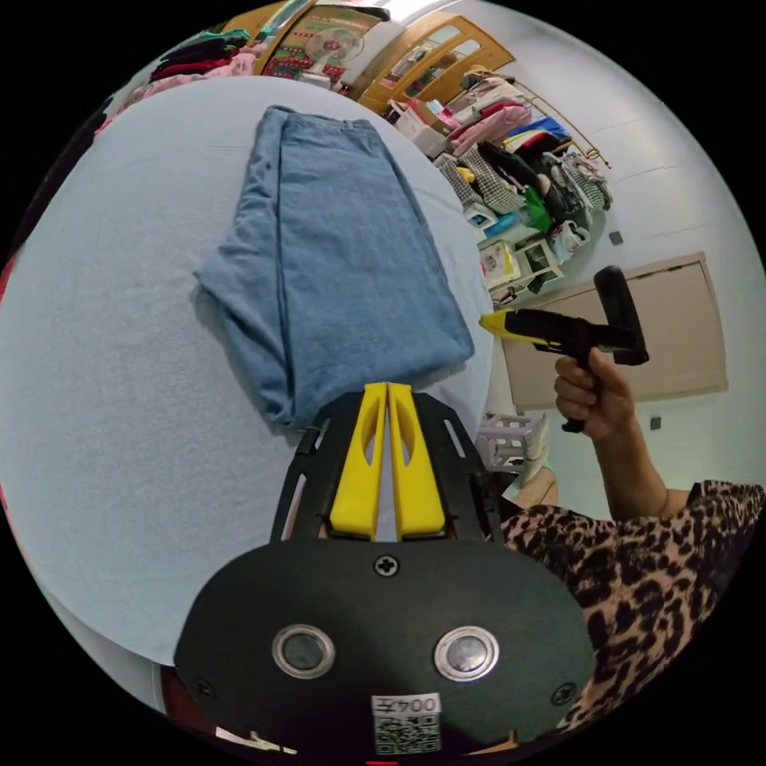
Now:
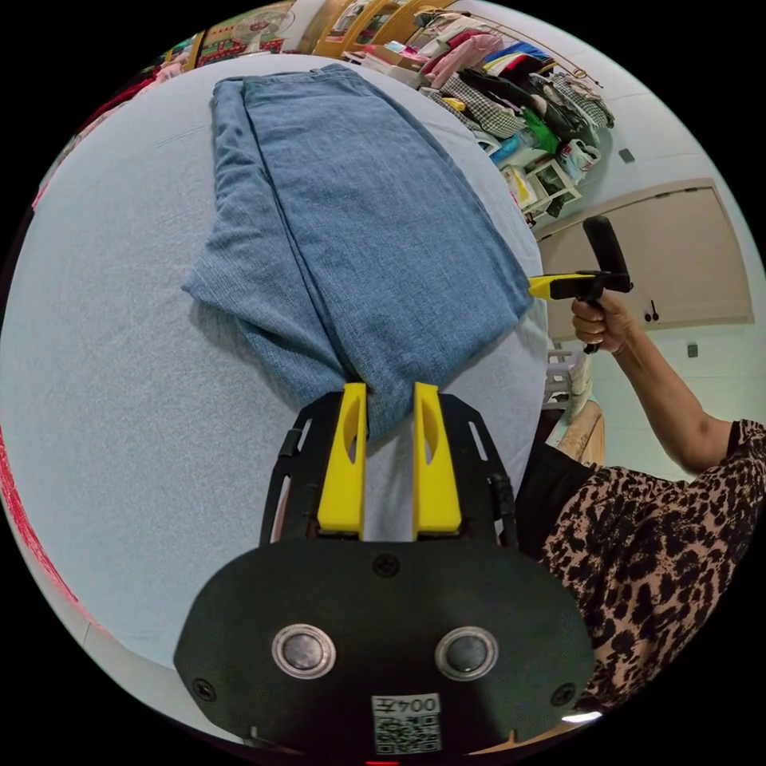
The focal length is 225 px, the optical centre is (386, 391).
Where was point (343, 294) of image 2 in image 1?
[302, 309]
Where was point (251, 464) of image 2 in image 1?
[197, 420]
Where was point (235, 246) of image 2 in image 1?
[238, 255]
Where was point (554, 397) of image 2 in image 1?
[511, 462]
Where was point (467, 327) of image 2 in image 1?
[398, 357]
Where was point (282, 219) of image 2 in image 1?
[276, 245]
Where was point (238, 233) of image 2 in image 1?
[243, 247]
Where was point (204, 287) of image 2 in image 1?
[208, 276]
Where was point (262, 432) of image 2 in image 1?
[213, 397]
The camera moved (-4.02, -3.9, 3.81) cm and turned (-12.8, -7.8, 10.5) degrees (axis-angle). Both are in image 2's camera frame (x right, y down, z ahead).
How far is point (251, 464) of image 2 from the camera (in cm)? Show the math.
Same point in image 1: (197, 420)
Lens distortion: too large to triangulate
Estimated depth: about 14.6 cm
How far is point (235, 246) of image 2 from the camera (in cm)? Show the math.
Same point in image 1: (238, 255)
Lens distortion: too large to triangulate
Estimated depth: about 11.7 cm
